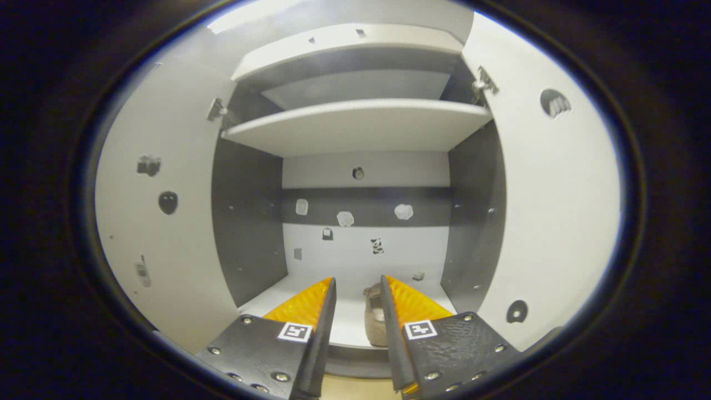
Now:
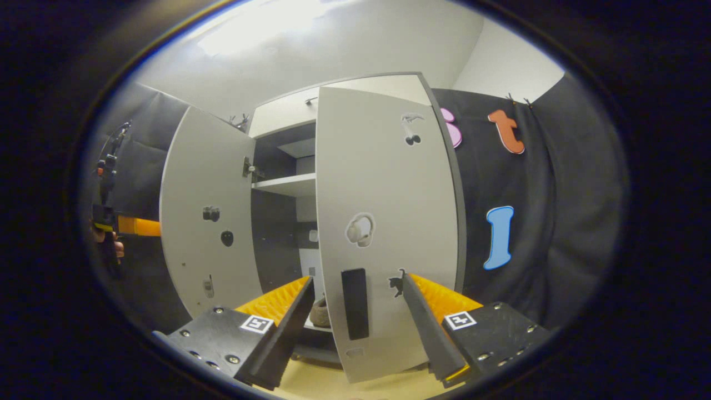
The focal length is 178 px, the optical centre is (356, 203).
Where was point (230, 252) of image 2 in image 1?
[173, 222]
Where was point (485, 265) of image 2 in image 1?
hidden
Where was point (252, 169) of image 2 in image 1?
[224, 112]
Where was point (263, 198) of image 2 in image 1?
[235, 153]
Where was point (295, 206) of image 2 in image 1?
[282, 168]
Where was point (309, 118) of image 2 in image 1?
[309, 48]
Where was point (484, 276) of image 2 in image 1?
hidden
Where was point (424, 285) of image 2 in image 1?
moved
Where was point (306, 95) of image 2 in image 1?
[309, 32]
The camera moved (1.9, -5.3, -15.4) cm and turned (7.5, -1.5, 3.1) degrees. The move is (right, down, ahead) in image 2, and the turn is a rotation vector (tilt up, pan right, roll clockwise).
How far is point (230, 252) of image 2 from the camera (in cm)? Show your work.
In image 1: (173, 222)
Lens distortion: too large to triangulate
Estimated depth ≈ 32.2 cm
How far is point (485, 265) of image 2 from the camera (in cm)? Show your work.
In image 1: hidden, so can't triangulate
Estimated depth ≈ 60.4 cm
